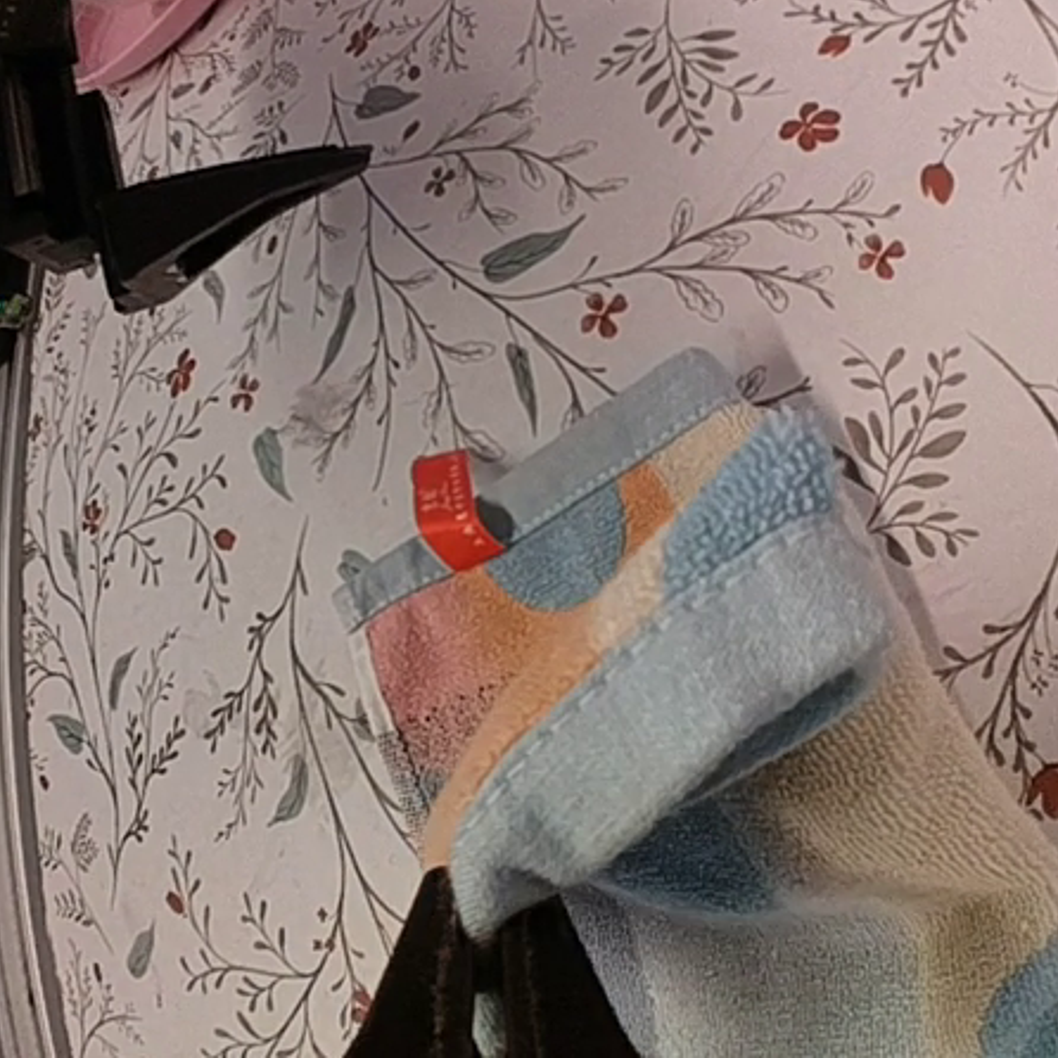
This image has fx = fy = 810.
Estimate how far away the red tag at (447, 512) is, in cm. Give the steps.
True span ≈ 1.5 cm
Opposite edges: (419, 523), (475, 502)
Span in pixels = √((475 - 419)² + (523 - 502)²) = 60 px
Distance = focal length × true span / span in pixels = 810 × 1.5 / 60 = 20.2 cm
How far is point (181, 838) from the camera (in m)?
0.251
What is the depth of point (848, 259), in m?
0.180
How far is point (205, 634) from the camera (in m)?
0.267
